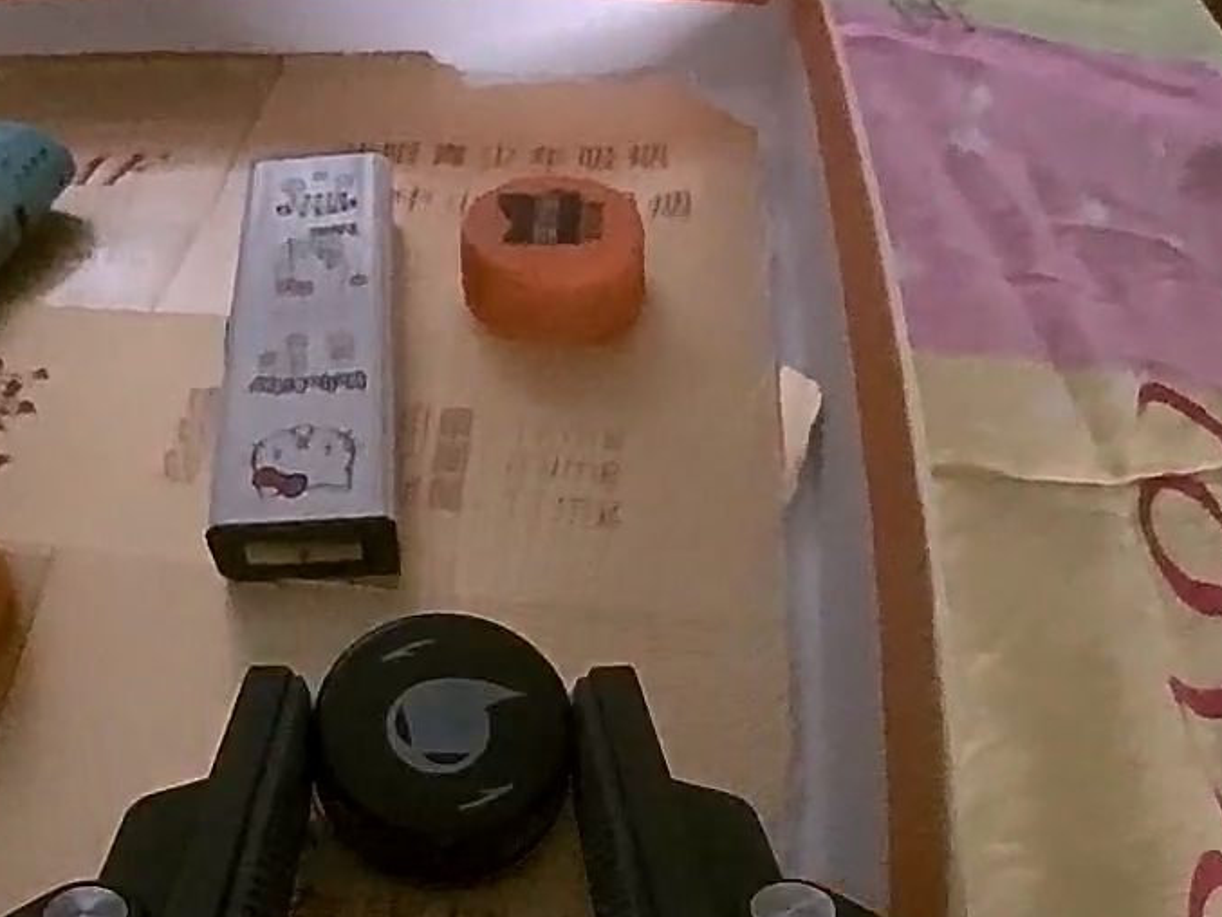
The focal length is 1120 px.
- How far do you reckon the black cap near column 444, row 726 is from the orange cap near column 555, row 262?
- Estimated: 7.9 cm.
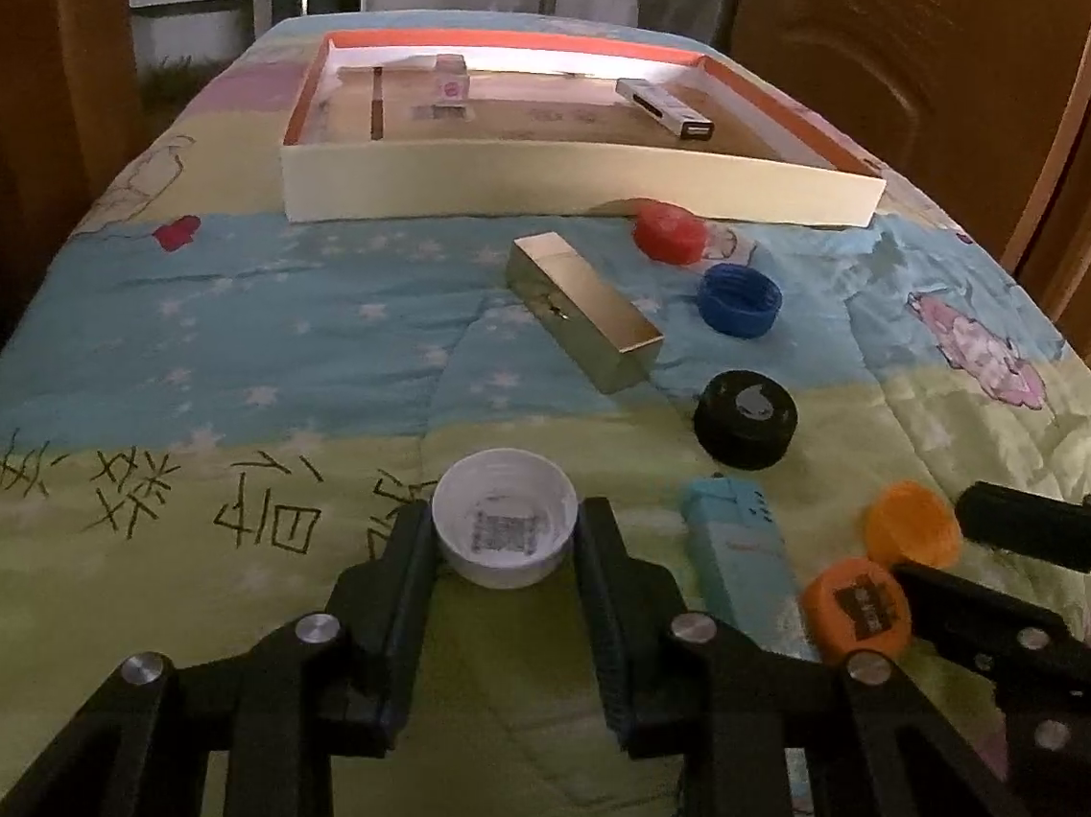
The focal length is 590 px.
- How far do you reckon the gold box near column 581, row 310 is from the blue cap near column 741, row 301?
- Estimated: 7.0 cm.
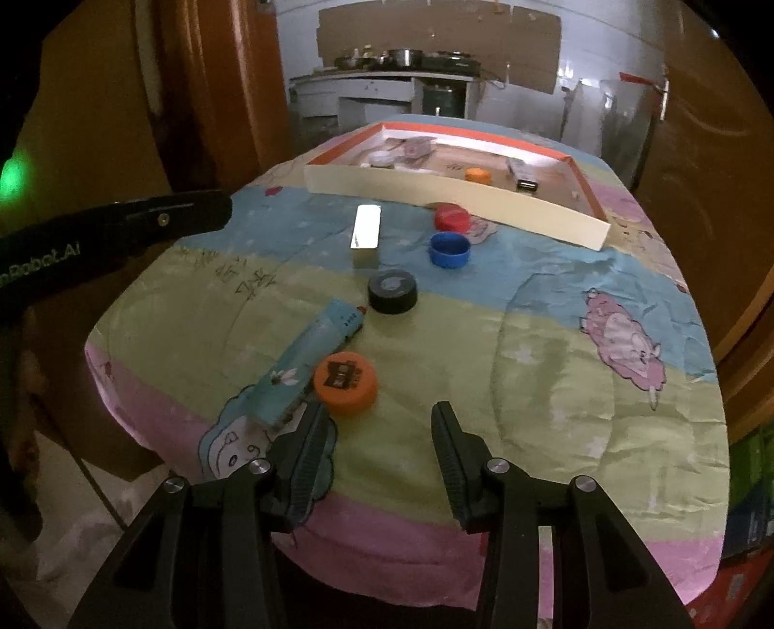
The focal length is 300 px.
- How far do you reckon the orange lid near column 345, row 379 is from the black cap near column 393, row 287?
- Estimated: 6.6 cm.
